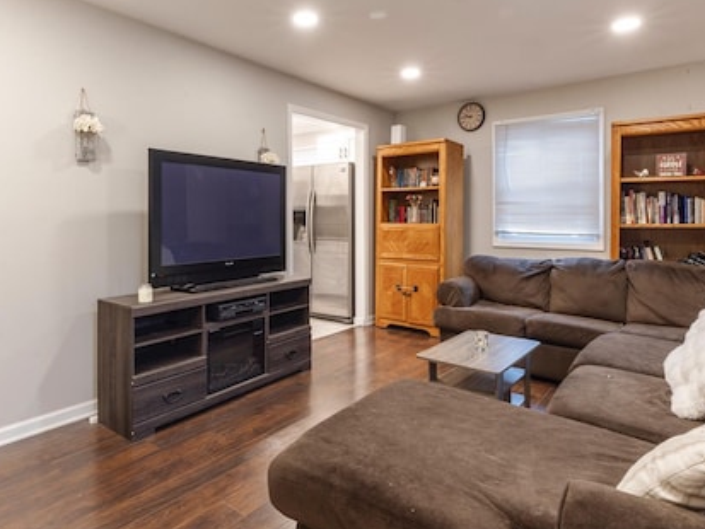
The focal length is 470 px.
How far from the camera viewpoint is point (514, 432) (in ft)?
5.39

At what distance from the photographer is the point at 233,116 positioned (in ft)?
11.8

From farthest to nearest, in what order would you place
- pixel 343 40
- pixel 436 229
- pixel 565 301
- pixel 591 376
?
pixel 436 229 → pixel 565 301 → pixel 343 40 → pixel 591 376

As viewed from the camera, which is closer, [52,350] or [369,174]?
[52,350]

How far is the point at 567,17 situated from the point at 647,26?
0.64 m

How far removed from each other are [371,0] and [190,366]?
8.07ft

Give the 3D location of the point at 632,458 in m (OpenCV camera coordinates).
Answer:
(0.80, 0.56, 1.50)

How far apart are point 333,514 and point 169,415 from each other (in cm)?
167

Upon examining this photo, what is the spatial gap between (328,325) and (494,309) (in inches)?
76.6

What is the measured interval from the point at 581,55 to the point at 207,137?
304 centimetres

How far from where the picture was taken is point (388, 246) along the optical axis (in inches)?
206

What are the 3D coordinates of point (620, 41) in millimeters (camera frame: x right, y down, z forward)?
(1960, -1660, 3549)

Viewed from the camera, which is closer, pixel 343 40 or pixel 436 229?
pixel 343 40

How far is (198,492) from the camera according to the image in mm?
2081

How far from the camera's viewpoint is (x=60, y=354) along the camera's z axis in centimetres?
263

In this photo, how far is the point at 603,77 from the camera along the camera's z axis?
448 cm

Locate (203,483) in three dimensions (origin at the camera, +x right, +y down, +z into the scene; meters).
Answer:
(-0.68, 0.99, 2.15)

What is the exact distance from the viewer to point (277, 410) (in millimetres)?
2959

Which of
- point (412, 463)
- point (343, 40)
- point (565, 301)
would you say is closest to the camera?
point (412, 463)

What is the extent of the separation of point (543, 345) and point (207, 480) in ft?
8.55

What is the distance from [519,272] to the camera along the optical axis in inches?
171

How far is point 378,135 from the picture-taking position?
5.43m

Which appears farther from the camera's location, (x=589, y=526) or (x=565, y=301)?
(x=565, y=301)
